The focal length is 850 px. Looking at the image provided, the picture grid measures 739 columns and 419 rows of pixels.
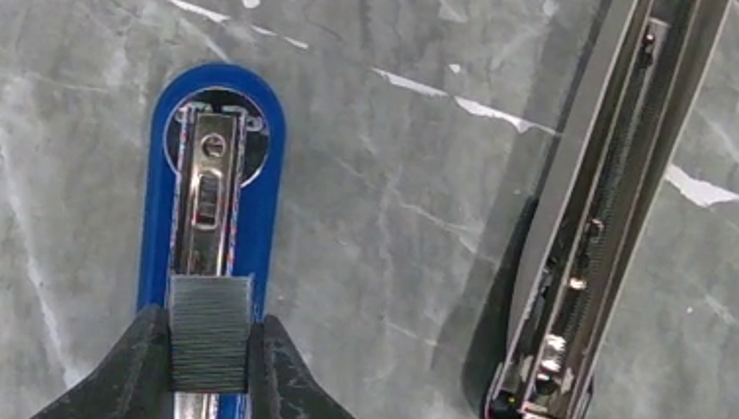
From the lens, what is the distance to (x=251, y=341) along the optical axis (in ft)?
0.417

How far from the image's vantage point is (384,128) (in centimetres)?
24.3

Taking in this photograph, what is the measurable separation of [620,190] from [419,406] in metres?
0.081

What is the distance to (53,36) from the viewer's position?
0.747 feet

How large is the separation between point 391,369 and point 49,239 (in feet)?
0.342

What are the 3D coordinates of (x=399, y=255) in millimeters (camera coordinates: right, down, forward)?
(8, 13, 244)

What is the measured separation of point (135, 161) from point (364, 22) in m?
0.075

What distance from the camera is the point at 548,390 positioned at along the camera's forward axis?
0.728ft

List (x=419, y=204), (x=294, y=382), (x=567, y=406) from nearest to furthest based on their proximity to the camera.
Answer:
(x=294, y=382), (x=567, y=406), (x=419, y=204)

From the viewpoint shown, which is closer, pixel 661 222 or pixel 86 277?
pixel 86 277

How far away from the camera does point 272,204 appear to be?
23.4cm

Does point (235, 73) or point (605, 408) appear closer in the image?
point (235, 73)

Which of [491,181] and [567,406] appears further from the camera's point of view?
[491,181]

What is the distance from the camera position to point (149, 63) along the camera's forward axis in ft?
0.762

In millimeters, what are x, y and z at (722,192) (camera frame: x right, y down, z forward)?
(100, -5, 259)

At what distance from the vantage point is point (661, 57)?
0.229m

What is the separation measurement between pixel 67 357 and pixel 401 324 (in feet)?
0.315

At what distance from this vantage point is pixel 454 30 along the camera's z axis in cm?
24.6

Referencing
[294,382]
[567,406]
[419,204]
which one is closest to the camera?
[294,382]

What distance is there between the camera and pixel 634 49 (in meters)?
0.230

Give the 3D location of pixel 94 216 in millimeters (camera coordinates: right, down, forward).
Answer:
(-78, 2, 230)

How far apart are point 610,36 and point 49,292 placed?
0.167 meters

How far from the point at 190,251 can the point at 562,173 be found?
0.330 feet
